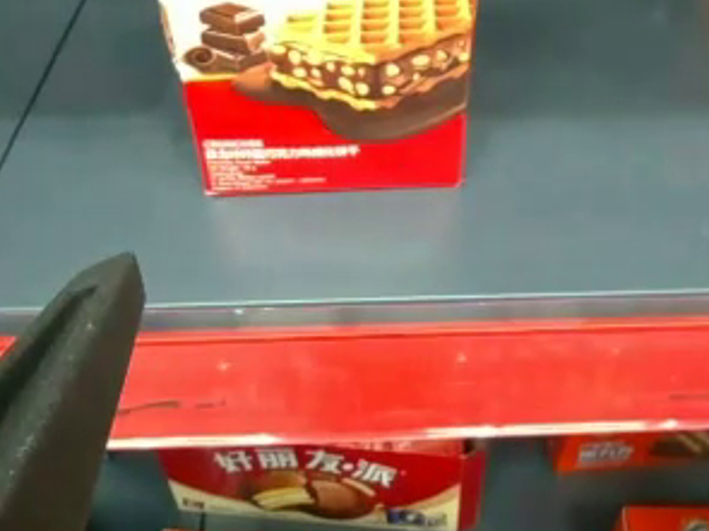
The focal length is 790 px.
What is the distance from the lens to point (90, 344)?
100 millimetres

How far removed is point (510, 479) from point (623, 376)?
0.402 metres

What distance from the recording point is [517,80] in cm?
33.6

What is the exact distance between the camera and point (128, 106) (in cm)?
32.4

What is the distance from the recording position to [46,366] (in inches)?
3.74

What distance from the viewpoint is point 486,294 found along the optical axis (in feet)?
0.797

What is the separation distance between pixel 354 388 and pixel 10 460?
0.167 meters

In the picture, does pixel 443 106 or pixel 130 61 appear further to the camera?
pixel 130 61

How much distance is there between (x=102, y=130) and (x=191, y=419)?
0.129m

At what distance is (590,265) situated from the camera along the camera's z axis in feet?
0.826

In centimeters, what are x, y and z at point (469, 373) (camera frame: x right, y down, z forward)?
(3.6, 3.4, 24.3)

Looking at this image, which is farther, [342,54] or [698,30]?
[698,30]

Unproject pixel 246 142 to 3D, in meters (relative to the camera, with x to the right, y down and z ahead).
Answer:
(-0.035, -0.040, 0.262)

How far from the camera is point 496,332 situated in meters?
0.239

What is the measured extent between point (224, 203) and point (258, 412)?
0.250ft

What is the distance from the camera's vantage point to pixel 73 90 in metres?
0.334

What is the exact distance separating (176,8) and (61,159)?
95 millimetres

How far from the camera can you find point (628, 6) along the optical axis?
38.7 centimetres

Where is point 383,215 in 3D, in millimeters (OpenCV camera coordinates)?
(10, -17, 272)

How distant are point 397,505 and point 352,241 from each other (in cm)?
36.9
